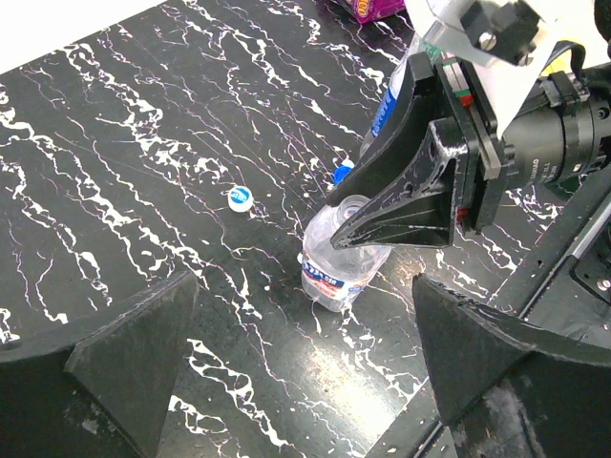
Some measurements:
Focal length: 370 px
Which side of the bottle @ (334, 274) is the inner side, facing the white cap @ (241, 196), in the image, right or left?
Left.

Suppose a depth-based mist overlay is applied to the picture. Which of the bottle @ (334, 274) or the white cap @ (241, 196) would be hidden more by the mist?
The white cap.

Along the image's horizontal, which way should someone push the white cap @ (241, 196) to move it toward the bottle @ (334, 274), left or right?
Right.

